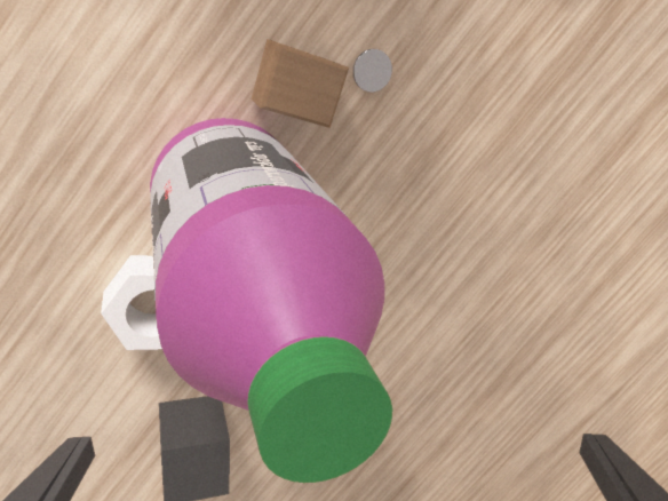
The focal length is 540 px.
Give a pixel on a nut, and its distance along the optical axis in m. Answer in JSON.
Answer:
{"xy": [132, 319], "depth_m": 0.251}

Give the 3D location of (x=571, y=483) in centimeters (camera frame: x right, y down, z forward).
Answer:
(19.8, 19.5, 44.9)

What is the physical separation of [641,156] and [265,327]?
29.1 cm

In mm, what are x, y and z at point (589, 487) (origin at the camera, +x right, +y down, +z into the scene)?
(220, 204, 461)

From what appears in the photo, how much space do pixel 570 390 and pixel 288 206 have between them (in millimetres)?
335

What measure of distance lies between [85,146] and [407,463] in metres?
0.287

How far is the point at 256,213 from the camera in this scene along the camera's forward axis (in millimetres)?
140

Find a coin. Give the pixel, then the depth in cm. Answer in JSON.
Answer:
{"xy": [372, 70], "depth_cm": 24.8}

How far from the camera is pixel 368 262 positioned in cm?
15.2

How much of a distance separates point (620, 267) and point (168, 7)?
313mm

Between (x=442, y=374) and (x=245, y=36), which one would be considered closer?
(x=245, y=36)

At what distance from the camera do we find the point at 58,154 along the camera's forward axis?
0.224m

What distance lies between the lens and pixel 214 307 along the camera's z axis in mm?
132

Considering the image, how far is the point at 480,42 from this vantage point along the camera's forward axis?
261 millimetres

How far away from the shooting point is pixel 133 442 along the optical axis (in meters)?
0.295

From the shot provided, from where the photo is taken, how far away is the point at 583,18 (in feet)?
0.894

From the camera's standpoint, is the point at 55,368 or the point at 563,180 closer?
the point at 55,368

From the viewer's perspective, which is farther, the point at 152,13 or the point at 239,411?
the point at 239,411

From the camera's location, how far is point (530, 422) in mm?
398

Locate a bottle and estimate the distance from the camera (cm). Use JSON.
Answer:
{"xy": [268, 297], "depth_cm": 12.9}

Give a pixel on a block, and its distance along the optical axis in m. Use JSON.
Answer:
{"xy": [299, 84], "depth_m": 0.218}
